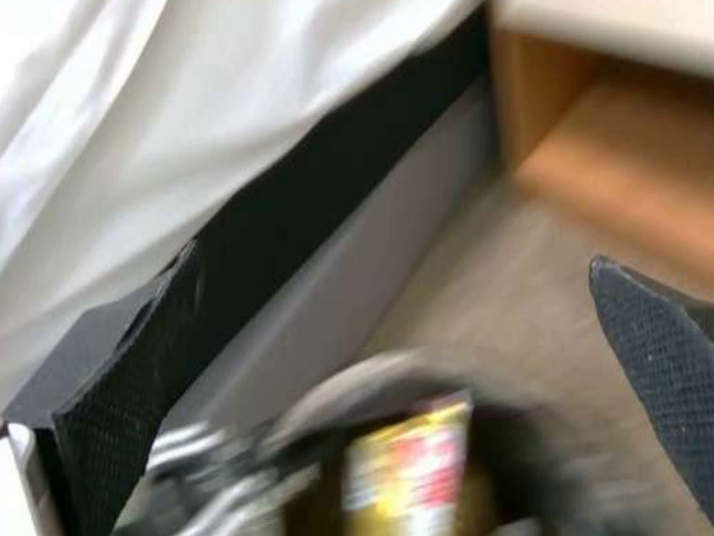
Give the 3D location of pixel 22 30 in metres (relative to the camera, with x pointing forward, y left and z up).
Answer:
(0.293, 0.216, 0.115)

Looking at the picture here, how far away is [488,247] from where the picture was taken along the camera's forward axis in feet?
2.47

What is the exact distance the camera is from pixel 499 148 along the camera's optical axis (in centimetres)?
85.8

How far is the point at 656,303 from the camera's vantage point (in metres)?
0.10

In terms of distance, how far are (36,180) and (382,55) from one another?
328mm

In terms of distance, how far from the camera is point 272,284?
57.7cm

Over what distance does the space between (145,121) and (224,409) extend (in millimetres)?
281

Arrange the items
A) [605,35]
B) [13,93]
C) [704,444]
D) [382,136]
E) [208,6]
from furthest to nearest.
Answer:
[382,136]
[605,35]
[208,6]
[13,93]
[704,444]

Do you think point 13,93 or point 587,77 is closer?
point 13,93

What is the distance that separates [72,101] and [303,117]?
0.645ft

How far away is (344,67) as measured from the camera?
465 millimetres

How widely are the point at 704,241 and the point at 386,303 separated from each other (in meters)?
0.44

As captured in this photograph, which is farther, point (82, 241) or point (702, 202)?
point (702, 202)

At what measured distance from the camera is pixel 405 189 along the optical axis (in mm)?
711

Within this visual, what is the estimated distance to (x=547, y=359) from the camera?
0.61 m

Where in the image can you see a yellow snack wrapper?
[409, 485]

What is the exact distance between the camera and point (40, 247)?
340 millimetres

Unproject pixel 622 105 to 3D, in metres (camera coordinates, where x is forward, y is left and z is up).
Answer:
(0.707, -0.419, 0.193)
